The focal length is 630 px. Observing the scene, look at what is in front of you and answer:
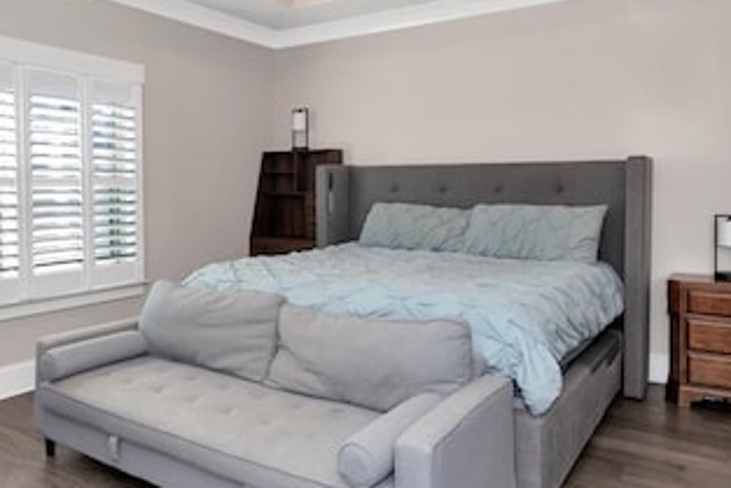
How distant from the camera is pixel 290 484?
206 cm

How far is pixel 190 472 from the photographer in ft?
7.71

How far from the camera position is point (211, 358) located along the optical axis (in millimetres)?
2882

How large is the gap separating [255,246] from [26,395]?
7.62 ft

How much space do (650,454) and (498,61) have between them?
9.18 ft

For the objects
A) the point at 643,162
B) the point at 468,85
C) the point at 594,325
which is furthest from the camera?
the point at 468,85

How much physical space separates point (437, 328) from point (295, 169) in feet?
11.0

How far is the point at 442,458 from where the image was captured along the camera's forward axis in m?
1.95

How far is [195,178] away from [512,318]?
3155 millimetres

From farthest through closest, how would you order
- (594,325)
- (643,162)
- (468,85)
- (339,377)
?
1. (468,85)
2. (643,162)
3. (594,325)
4. (339,377)

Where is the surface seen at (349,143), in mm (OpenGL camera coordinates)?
(-176, 886, -5508)

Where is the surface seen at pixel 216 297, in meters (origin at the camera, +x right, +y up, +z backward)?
(-0.72, -0.25, -2.93)

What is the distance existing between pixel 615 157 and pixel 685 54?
74 centimetres

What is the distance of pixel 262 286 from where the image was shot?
3.11m

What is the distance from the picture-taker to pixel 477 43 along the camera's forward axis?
4.86m

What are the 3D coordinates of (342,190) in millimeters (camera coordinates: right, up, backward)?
(-228, 461, -5302)

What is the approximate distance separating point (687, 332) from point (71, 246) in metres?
3.81

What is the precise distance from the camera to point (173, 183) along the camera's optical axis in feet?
15.7

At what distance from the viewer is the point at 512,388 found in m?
2.56

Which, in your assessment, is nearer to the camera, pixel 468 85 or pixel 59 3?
pixel 59 3

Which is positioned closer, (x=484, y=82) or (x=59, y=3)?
(x=59, y=3)

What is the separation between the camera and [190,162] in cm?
491
